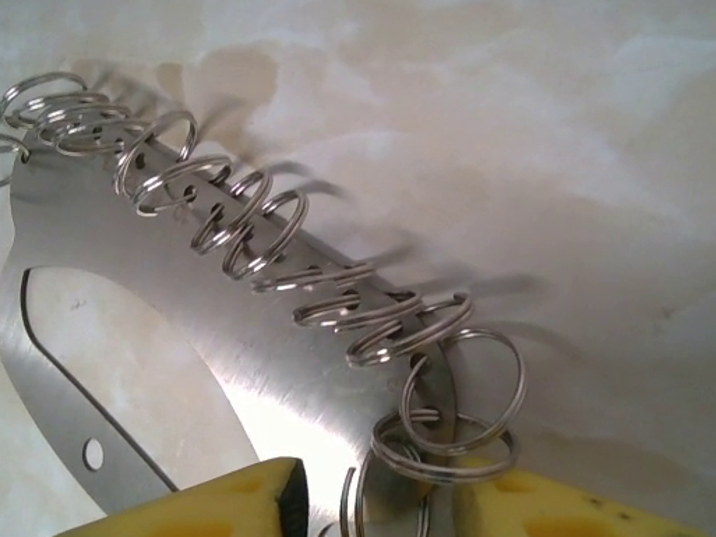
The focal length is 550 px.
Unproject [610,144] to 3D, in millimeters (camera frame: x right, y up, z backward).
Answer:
(41, 20, -88)

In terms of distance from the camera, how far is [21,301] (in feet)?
0.523

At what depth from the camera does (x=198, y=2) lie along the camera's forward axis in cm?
13.8

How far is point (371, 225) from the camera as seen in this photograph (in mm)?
108

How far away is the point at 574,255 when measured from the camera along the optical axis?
8.9 cm

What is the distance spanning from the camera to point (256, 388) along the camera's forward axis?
0.382 feet

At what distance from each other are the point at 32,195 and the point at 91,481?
83 millimetres

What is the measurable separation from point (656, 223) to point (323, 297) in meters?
0.061

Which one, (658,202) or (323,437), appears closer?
(658,202)

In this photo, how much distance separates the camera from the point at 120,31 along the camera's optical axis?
5.97 inches

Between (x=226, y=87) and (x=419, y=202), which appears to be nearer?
(x=419, y=202)

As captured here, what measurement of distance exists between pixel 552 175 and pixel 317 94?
53 millimetres

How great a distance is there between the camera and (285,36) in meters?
0.124

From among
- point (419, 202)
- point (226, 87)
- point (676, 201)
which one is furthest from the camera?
point (226, 87)

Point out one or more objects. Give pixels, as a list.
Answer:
- flat steel band (180, 285)

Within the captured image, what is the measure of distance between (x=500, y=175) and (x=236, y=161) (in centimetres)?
6.1

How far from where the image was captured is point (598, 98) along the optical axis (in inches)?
3.55

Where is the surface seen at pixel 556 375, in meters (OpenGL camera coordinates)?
(0.032, -0.018, -0.088)
